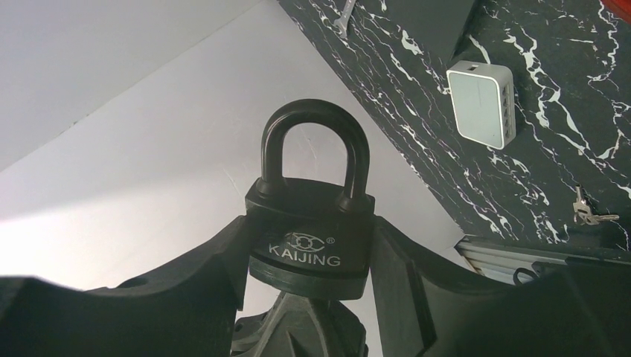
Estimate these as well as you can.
- Suppose I mirror this picture across its vertical axis. Would the white box at (481, 81) then appear on the left or right?
- left
- Left or right: which direction should I push the white box at (481, 81) to close its gap with the photo's centre line?
- left
